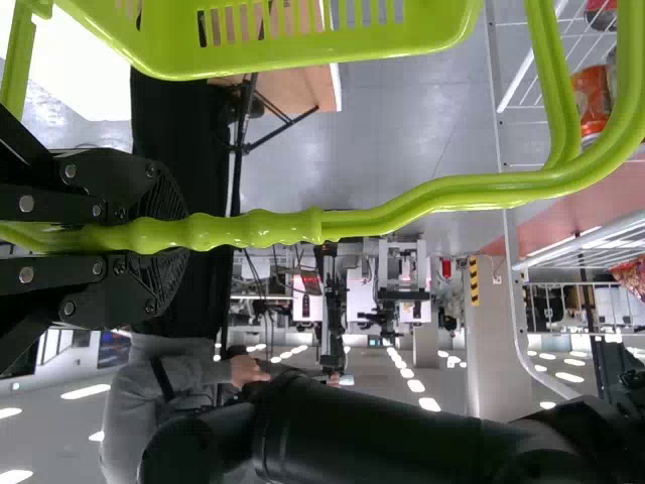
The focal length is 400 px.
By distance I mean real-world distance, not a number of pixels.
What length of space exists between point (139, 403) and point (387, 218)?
1.208 m

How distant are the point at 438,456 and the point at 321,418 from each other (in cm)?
8.3

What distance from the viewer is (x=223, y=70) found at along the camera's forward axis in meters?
0.374

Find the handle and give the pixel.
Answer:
[378,216]

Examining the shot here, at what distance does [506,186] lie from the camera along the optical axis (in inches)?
6.73

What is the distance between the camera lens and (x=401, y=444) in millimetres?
261

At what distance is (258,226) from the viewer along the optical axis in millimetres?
154

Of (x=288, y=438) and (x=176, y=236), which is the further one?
(x=288, y=438)

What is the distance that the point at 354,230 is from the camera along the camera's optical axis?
0.175m

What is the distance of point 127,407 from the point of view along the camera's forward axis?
3.679 feet

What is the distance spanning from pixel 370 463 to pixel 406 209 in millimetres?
182

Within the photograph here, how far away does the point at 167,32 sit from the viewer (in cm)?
36.3

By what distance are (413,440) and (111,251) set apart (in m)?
0.220

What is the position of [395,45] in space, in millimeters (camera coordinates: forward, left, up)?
(347, -65, 169)

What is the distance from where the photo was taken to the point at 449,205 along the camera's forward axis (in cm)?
17.7

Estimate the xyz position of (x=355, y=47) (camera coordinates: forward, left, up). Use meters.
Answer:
(0.353, -0.030, 0.171)
